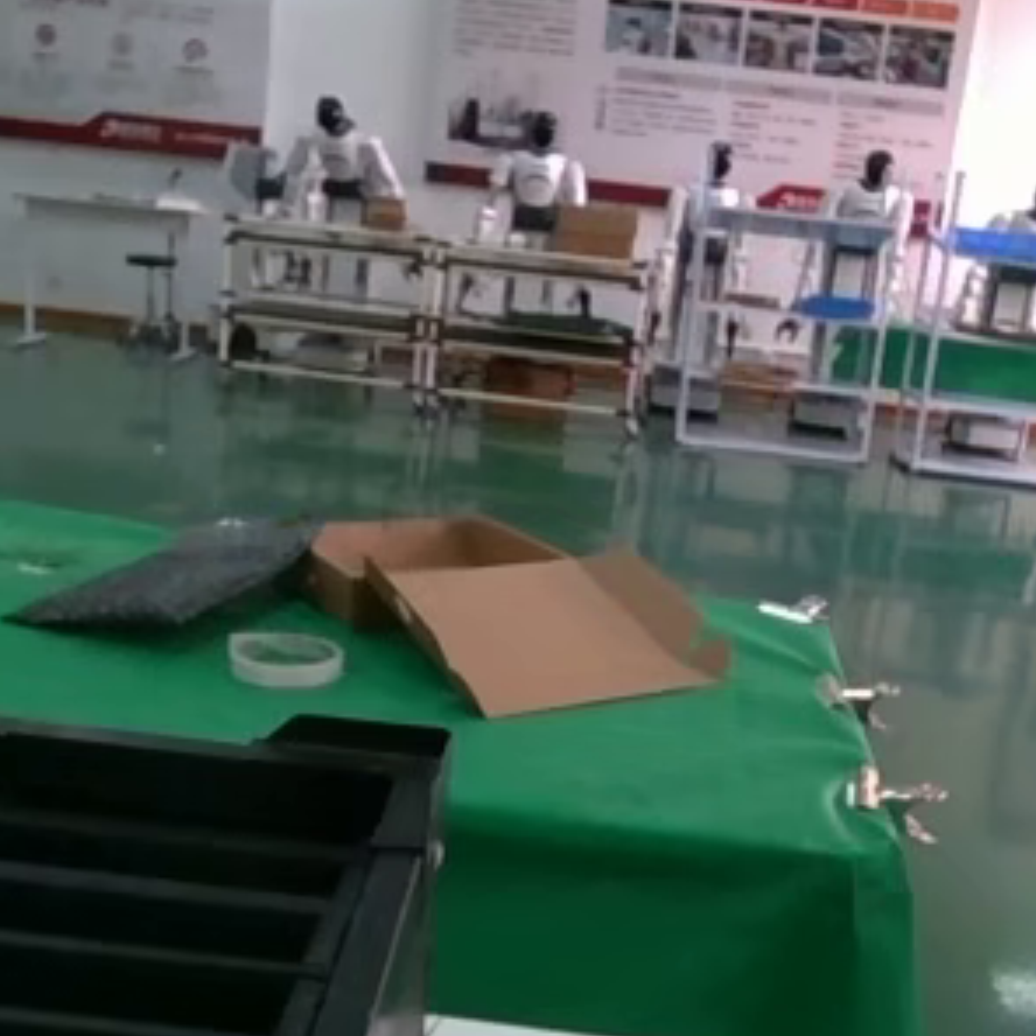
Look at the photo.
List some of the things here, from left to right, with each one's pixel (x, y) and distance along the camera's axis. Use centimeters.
1. roll of clear tape: [257, 659], 109.3 cm
2. white humanoid robot: [334, 169], 677.8 cm
3. open cardboard box: [519, 624], 117.9 cm
4. white humanoid robot: [530, 187], 663.6 cm
5. white humanoid robot: [719, 271], 673.6 cm

